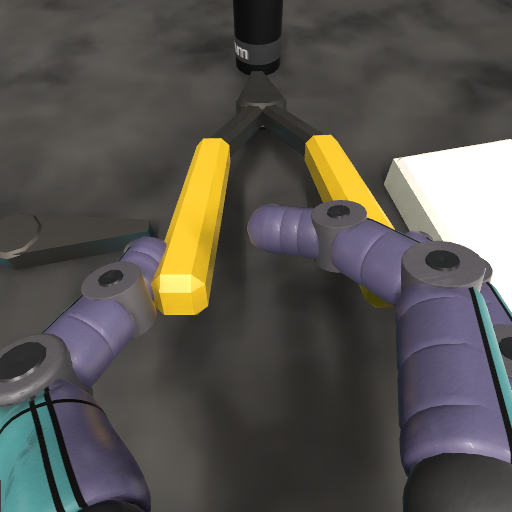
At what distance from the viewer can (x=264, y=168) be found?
0.647 feet

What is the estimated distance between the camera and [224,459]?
0.125 m

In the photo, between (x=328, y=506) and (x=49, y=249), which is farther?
(x=49, y=249)

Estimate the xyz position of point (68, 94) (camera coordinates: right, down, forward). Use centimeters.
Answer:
(-11.1, -9.6, 23.2)

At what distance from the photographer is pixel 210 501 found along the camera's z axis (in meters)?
0.118

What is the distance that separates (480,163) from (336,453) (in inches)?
5.24

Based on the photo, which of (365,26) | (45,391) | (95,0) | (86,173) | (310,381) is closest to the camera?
(45,391)

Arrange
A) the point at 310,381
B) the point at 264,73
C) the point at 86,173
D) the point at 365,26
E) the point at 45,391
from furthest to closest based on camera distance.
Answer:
the point at 365,26 > the point at 264,73 > the point at 86,173 > the point at 310,381 > the point at 45,391

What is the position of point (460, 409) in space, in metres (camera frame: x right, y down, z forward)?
(0.021, 0.016, 0.040)

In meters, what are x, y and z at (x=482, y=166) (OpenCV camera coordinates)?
(0.097, -0.038, 0.169)

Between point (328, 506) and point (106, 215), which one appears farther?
point (106, 215)

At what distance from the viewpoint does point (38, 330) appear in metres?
0.149

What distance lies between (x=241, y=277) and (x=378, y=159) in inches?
3.84

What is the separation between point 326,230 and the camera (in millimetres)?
73

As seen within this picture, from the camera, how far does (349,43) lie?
262mm

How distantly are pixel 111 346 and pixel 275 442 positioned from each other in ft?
0.253

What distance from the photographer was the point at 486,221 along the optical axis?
15.2 cm

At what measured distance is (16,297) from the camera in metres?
0.157

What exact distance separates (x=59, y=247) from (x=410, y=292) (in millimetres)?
144

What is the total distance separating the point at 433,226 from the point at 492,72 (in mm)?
155

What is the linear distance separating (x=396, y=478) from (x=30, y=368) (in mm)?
112

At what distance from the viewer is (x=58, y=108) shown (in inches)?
8.86

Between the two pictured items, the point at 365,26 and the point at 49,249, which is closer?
the point at 49,249
